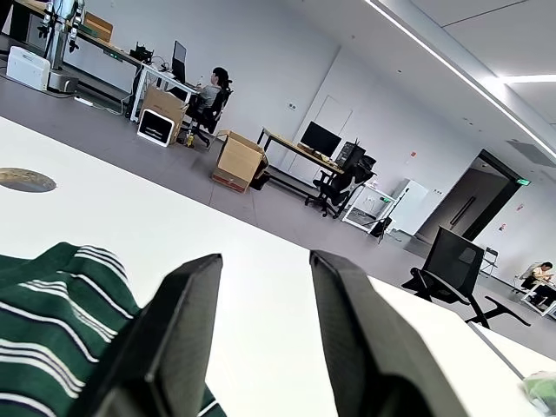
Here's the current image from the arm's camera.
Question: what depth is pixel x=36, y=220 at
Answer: about 279 millimeters

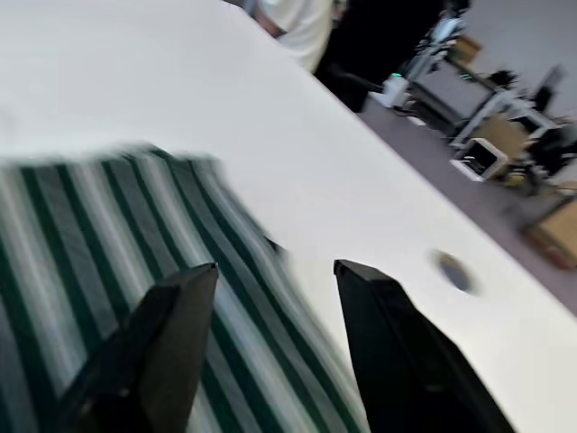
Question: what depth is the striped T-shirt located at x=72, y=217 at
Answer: about 175 millimeters

